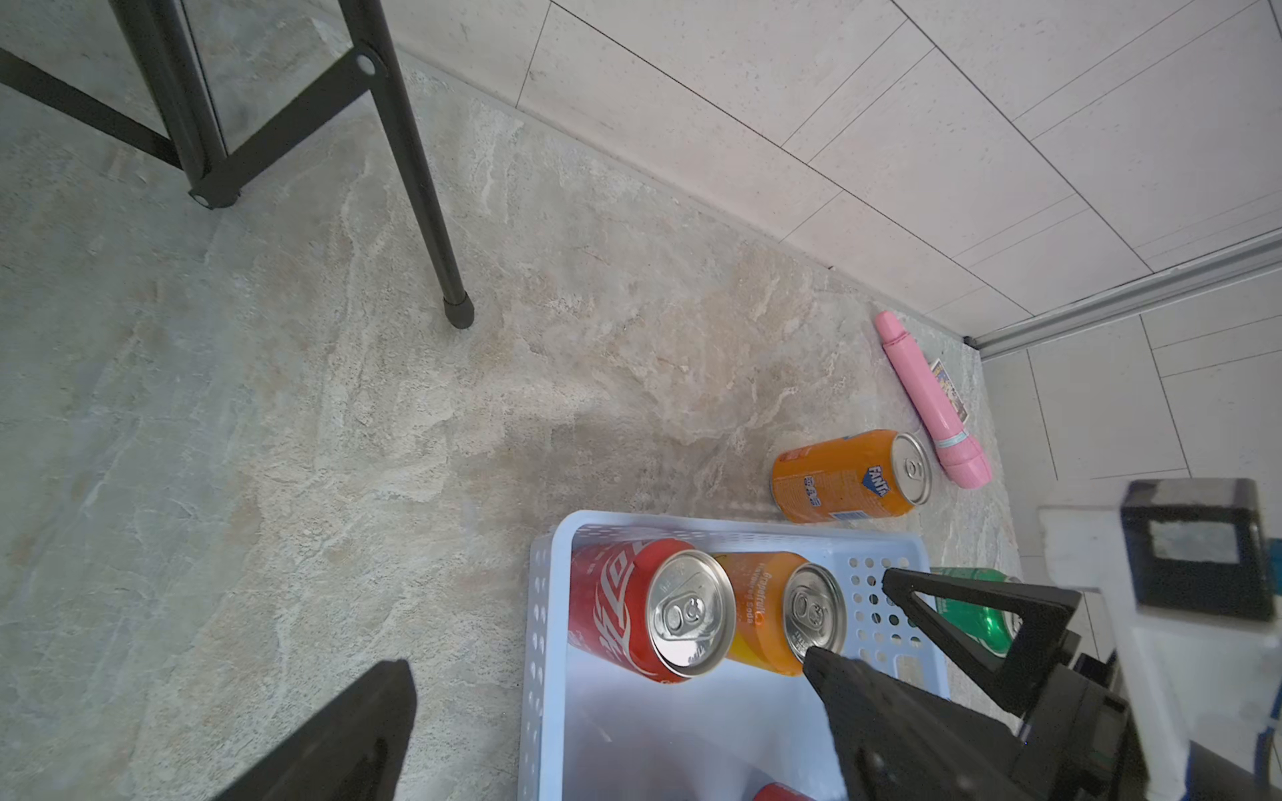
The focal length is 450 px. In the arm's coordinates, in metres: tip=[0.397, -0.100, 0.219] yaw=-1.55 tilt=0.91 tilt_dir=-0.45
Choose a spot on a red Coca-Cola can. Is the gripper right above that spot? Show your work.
Red Coca-Cola can: at (652, 596)
Spot straight below the gripper: (447, 612)
Offset right in the image ≈ 0.068 m
Offset up in the image ≈ 0.010 m
Image right, in the arm's axes = (cos(yaw), sin(yaw)) = (cos(-1.55), sin(-1.55)) = (0.021, -1.000)
Image up, in the arm's axes = (-sin(yaw), cos(yaw)) = (1.000, 0.021)
Move = offset right × image right + offset up × image up = 0.068 × (0.021, -1.000) + 0.010 × (1.000, 0.021) = (0.011, -0.068) m
Target = tip + move = (0.397, -0.100) + (0.011, -0.068) = (0.408, -0.168) m
Distance to move = √(0.011² + (-0.068)²) = 0.069 m
Lined up (within 0.02 m)? 0.069 ≥ 0.02, so no
